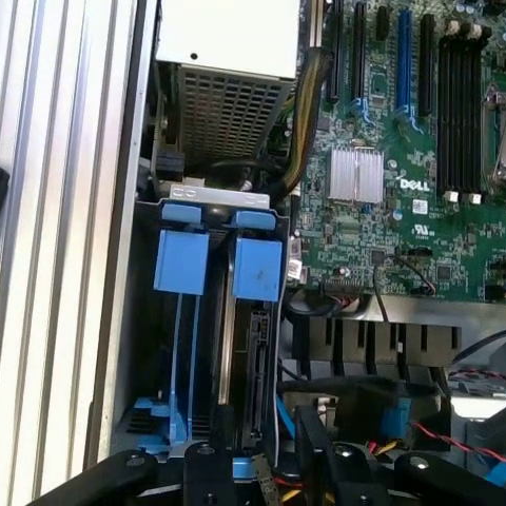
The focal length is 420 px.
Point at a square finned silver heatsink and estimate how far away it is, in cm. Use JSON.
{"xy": [356, 169], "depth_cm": 32.6}
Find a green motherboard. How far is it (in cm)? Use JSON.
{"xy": [394, 185], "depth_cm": 33.7}
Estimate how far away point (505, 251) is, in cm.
34.5
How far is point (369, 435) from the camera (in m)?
0.224
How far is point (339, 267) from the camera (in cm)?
32.0
